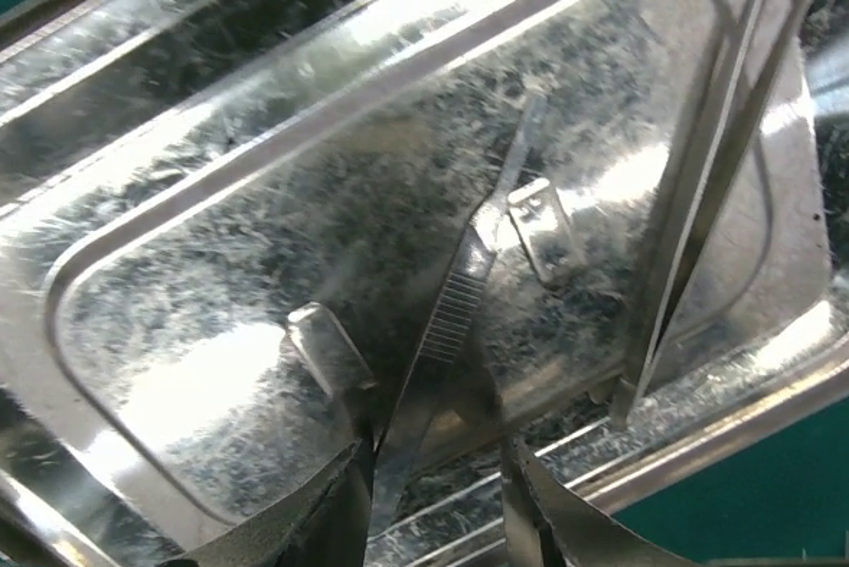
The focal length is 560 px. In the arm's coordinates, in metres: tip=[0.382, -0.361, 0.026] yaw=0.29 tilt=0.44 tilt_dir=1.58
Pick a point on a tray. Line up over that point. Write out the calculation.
Tray: pixel (172, 332)
Where the gripper would land: (436, 431)
Offset right in the picture ≈ -0.061 m
Offset up in the picture ≈ 0.033 m
Picture right, in the arm's axes = (cos(yaw), sin(yaw)) = (cos(0.29), sin(0.29)) = (0.958, 0.286)
Picture up, in the arm's axes = (-sin(yaw), cos(yaw)) = (-0.286, 0.958)
Move = offset right × picture right + offset up × picture up = -0.061 × (0.958, 0.286) + 0.033 × (-0.286, 0.958) = (-0.068, 0.014) m
Goal = tip + move = (0.382, -0.361) + (-0.068, 0.014) = (0.314, -0.347) m
Distance to move = √((-0.068)² + 0.014²) = 0.069 m
Already lined up (within 0.02 m)? 0.069 ≥ 0.02, so no
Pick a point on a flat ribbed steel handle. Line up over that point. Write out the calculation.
Flat ribbed steel handle: pixel (457, 296)
Where the gripper would land: (436, 431)
Offset right in the picture ≈ 0.005 m
Offset up in the picture ≈ 0.039 m
Picture right, in the arm's axes = (cos(yaw), sin(yaw)) = (cos(0.29), sin(0.29)) = (0.958, 0.286)
Picture up, in the arm's axes = (-sin(yaw), cos(yaw)) = (-0.286, 0.958)
Move = offset right × picture right + offset up × picture up = 0.005 × (0.958, 0.286) + 0.039 × (-0.286, 0.958) = (-0.006, 0.039) m
Goal = tip + move = (0.382, -0.361) + (-0.006, 0.039) = (0.376, -0.322) m
Distance to move = √((-0.006)² + 0.039²) = 0.039 m
Already lined up (within 0.02 m)? 0.039 ≥ 0.02, so no
